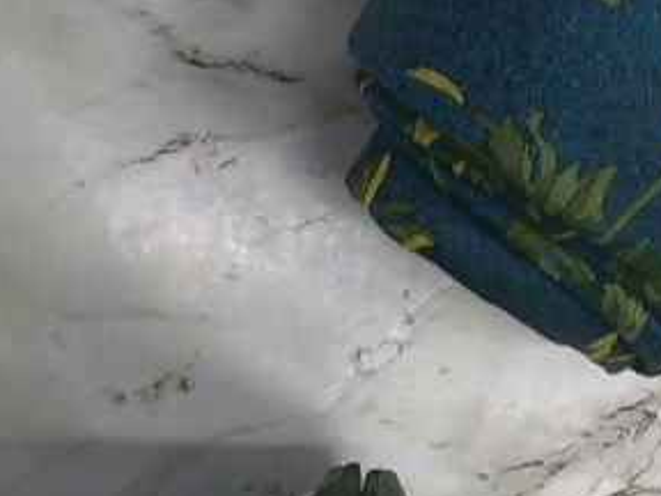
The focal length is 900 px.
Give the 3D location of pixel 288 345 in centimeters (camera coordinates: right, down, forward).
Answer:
(-0.6, 1.5, 14.0)

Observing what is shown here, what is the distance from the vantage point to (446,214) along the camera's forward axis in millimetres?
103

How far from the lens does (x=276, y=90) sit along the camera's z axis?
127 millimetres

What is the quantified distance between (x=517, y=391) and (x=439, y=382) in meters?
0.02

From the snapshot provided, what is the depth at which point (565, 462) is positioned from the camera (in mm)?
182

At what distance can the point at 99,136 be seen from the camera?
0.384 ft

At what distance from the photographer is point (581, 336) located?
0.386ft

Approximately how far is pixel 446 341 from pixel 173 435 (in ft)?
0.16

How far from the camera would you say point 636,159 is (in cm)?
9.2

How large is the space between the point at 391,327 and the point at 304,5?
0.172ft

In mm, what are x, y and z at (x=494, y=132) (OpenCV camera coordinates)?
(16, -11, 91)

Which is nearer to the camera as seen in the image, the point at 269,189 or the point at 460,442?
the point at 269,189

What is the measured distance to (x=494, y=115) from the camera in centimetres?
9.0

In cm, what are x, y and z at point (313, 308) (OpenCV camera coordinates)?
(-0.3, 1.0, 14.0)

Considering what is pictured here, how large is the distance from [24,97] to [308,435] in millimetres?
68

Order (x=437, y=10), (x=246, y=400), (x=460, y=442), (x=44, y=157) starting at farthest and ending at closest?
(x=460, y=442), (x=246, y=400), (x=44, y=157), (x=437, y=10)

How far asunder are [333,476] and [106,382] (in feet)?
0.12

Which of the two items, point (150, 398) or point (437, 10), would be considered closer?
point (437, 10)

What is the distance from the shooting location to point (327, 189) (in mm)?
135

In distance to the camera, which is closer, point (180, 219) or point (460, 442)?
point (180, 219)

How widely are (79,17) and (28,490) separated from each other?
6.4cm

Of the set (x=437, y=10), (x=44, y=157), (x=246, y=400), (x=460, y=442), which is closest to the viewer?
(x=437, y=10)

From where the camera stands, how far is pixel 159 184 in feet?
0.40
